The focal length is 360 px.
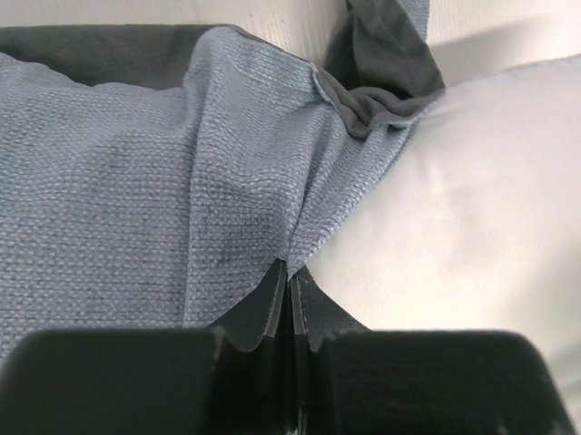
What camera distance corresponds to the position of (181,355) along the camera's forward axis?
31mm

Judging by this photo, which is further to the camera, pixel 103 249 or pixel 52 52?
pixel 52 52

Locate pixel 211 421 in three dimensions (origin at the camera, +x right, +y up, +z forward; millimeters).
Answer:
(-7, -17, 30)

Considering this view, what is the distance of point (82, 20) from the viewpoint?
0.766 feet

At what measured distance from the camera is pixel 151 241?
143 mm

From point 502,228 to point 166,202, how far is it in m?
0.195

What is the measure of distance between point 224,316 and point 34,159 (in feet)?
0.393

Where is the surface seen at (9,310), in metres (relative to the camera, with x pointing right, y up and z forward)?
(-0.105, -0.032, 0.130)

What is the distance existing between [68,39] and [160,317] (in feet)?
0.675

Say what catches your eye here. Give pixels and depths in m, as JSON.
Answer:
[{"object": "pillowcase", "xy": [245, 181], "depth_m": 0.146}, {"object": "bare pillow", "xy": [472, 181], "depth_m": 0.213}]

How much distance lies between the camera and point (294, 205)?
0.146 meters

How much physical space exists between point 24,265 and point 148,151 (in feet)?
0.208

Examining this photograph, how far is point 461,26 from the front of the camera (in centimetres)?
29.9

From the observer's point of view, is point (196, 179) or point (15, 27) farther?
point (15, 27)

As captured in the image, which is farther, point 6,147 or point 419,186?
point 419,186

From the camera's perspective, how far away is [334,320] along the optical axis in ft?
0.268

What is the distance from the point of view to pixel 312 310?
88 mm

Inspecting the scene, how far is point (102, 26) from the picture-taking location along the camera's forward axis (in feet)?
0.774
